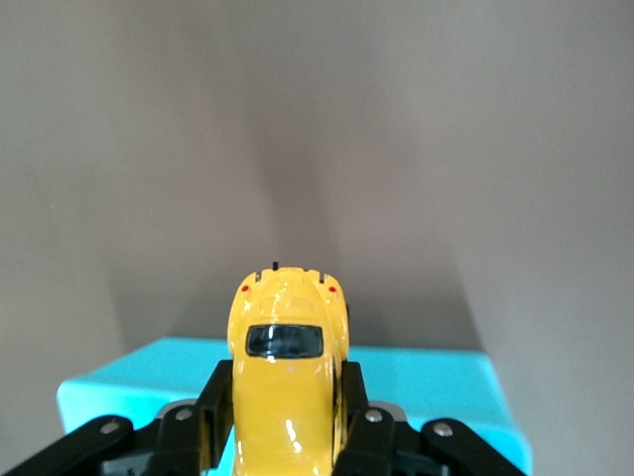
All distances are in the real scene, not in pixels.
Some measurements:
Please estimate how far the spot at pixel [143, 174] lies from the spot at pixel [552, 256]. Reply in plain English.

Somewhere around 0.339 metres.

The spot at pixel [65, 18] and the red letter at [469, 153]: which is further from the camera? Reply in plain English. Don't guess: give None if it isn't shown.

None

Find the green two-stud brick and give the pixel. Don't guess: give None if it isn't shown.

None

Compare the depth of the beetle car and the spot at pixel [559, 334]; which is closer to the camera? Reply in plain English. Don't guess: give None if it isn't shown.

Looks like the beetle car.

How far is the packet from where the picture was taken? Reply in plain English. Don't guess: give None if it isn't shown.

None

